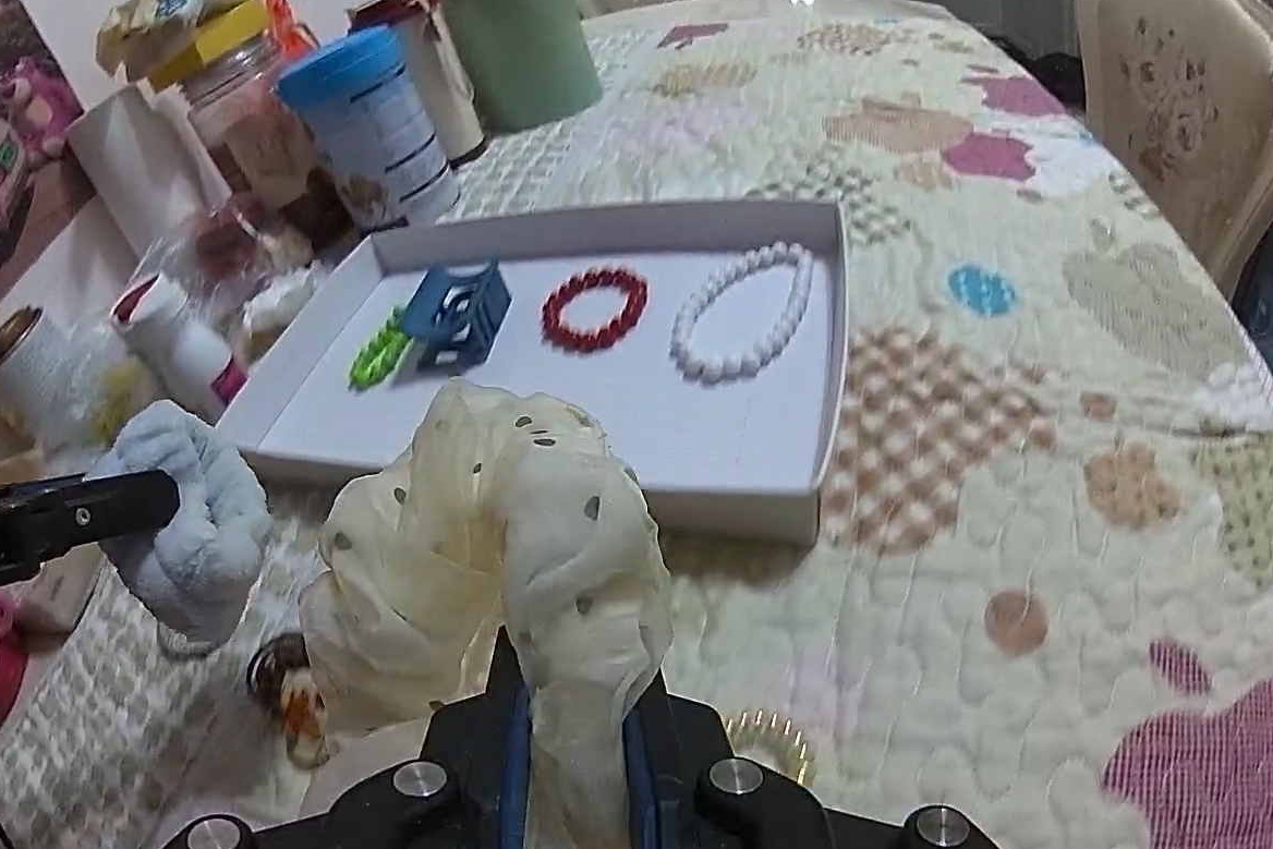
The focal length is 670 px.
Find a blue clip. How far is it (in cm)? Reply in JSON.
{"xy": [452, 316], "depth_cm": 39.9}
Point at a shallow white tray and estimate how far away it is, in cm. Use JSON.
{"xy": [730, 459], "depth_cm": 28.5}
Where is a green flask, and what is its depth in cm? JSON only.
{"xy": [512, 16], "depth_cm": 53.2}
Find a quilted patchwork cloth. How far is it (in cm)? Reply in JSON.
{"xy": [1076, 611], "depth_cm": 19.2}
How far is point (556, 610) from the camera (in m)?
0.10
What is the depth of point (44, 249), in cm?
43.8
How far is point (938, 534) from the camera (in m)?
0.23
